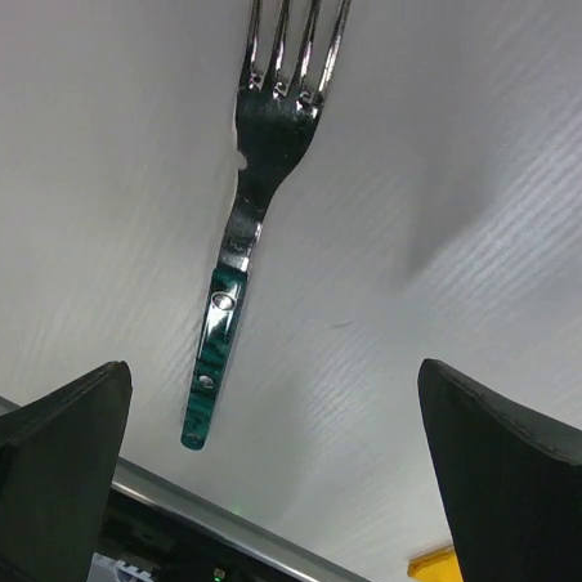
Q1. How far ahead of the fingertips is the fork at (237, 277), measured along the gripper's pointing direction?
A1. 4.0 cm in the pointing direction.

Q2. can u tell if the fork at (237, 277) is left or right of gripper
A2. Going by the photo, left.

